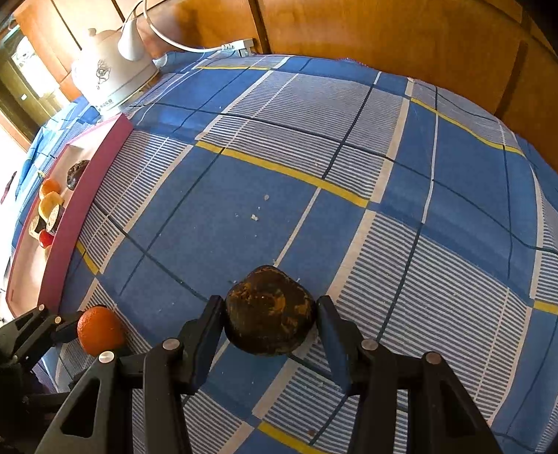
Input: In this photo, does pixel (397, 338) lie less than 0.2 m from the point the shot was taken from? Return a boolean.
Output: True
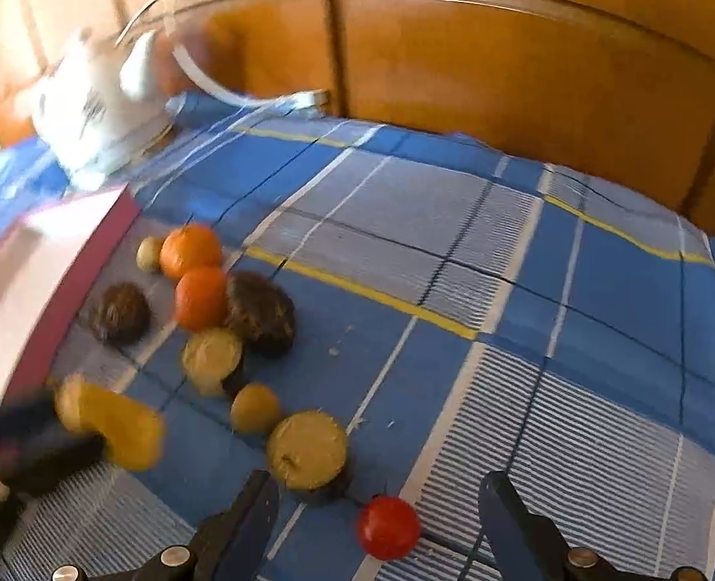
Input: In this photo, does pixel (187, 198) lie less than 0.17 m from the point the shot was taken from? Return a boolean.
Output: False
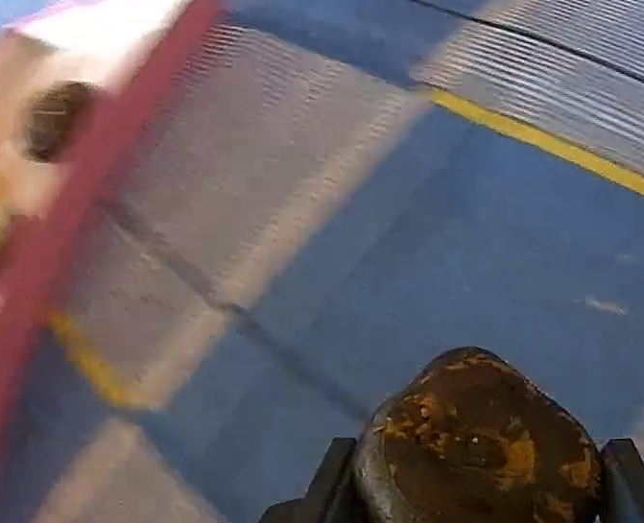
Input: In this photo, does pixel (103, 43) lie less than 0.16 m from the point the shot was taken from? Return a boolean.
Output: False
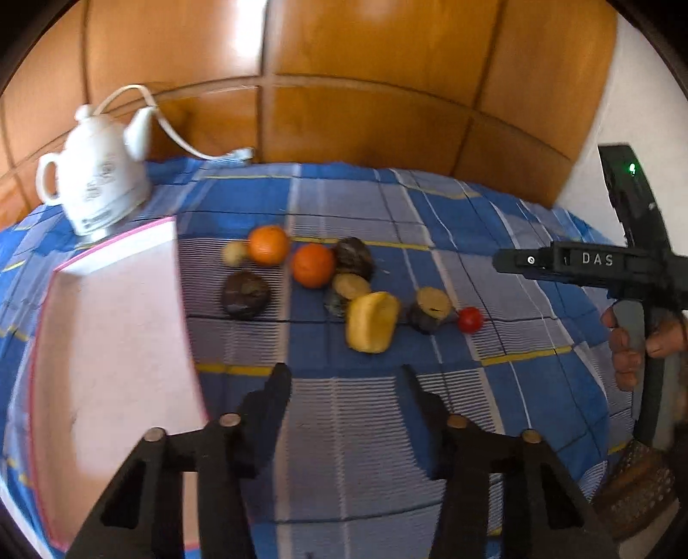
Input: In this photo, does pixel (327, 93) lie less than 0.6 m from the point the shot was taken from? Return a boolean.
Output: True
